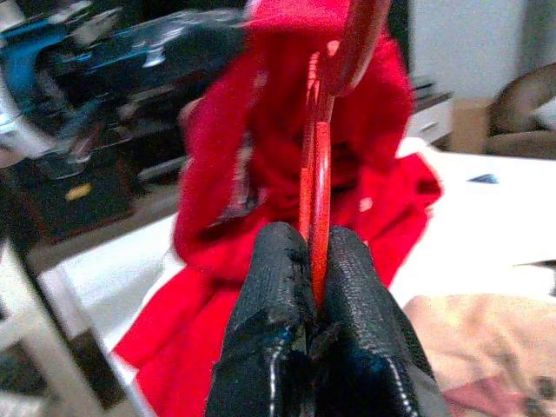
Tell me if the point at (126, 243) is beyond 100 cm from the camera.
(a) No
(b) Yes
a
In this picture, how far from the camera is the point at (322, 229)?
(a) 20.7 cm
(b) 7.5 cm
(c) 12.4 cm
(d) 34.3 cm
b
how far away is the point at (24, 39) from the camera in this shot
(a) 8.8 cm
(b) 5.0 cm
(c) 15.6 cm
c
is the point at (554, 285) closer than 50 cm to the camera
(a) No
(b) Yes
b
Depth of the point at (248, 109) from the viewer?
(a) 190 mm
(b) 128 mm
a
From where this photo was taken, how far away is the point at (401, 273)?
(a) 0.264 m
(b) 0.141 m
a
